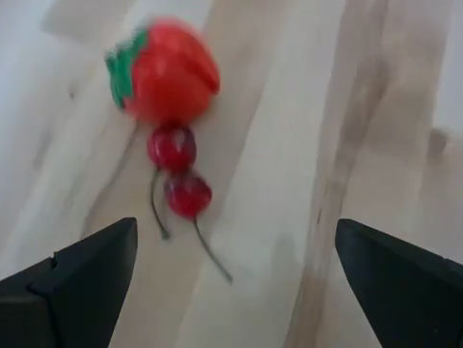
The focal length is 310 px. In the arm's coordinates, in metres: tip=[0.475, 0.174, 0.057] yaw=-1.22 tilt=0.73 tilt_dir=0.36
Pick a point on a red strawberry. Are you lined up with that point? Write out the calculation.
Red strawberry: at (169, 72)
Where the gripper would land if lowered straight down: (232, 248)
Offset right in the picture ≈ -0.027 m
Offset up in the picture ≈ 0.064 m
Picture right, in the arm's axes = (cos(yaw), sin(yaw)) = (cos(-1.22), sin(-1.22)) = (0.344, -0.939)
Picture up, in the arm's axes = (-sin(yaw), cos(yaw)) = (0.939, 0.344)
Move = offset right × picture right + offset up × picture up = -0.027 × (0.344, -0.939) + 0.064 × (0.939, 0.344) = (0.051, 0.047) m
New position = tip + move = (0.475, 0.174) + (0.051, 0.047) = (0.526, 0.221) m
Distance to move = √(0.051² + 0.047²) = 0.069 m
Lined up (within 0.02 m)? 0.069 ≥ 0.02, so no
